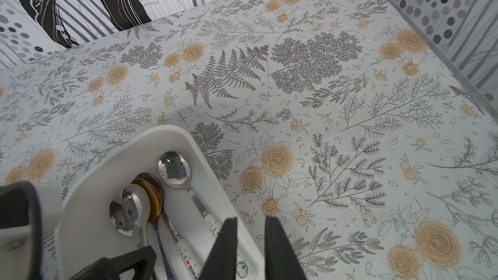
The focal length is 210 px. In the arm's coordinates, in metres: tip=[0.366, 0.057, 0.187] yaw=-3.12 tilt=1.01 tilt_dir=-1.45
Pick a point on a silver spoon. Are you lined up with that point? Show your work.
Silver spoon: pixel (172, 167)
Where the gripper would land if it went straight down: (275, 238)
Gap right in the picture ≈ -0.126 m
Gap up in the picture ≈ 0.074 m
Picture right, in the arm's axes = (cos(yaw), sin(yaw)) = (cos(-3.12), sin(-3.12)) = (-1.000, -0.022)
Picture up, in the arm's axes = (-sin(yaw), cos(yaw)) = (0.022, -1.000)
Move = gap right · picture right + gap up · picture up = -0.126 · (-1.000, -0.022) + 0.074 · (0.022, -1.000) = (0.128, -0.071) m
Goal = tip + move = (0.366, 0.057) + (0.128, -0.071) = (0.494, -0.014) m
Distance to move = √(0.128² + (-0.071)²) = 0.146 m
Lined up (within 0.02 m)? 0.146 ≥ 0.02, so no
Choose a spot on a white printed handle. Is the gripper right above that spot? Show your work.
White printed handle: pixel (246, 272)
Where the gripper would land if it went straight down: (275, 238)
Gap right in the picture ≈ -0.033 m
Gap up in the picture ≈ -0.029 m
Picture right, in the arm's axes = (cos(yaw), sin(yaw)) = (cos(-3.12), sin(-3.12)) = (-1.000, -0.022)
Picture up, in the arm's axes = (-sin(yaw), cos(yaw)) = (0.022, -1.000)
Move = gap right · picture right + gap up · picture up = -0.033 · (-1.000, -0.022) + (-0.029) · (0.022, -1.000) = (0.032, 0.030) m
Goal = tip + move = (0.366, 0.057) + (0.032, 0.030) = (0.398, 0.087) m
Distance to move = √(0.032² + 0.030²) = 0.044 m
Lined up (within 0.02 m)? 0.044 ≥ 0.02, so no
